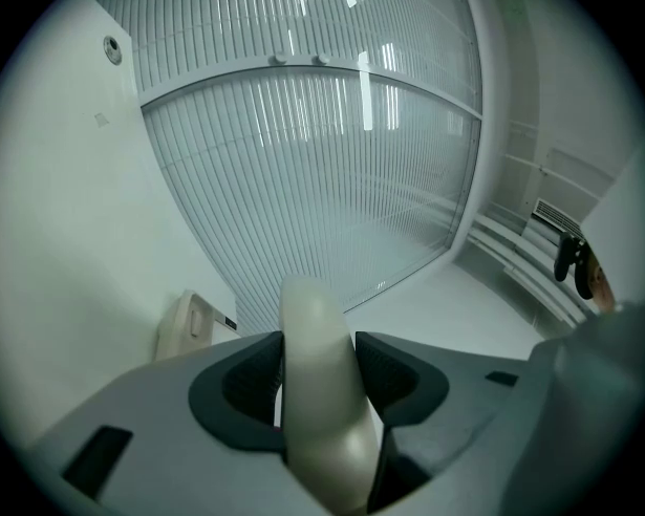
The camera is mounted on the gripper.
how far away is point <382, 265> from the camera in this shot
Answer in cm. 88.5 cm.
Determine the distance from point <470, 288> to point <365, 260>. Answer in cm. 119.8 cm.
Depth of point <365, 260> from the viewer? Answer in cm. 79.0 cm.
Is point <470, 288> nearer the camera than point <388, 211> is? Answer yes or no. No.
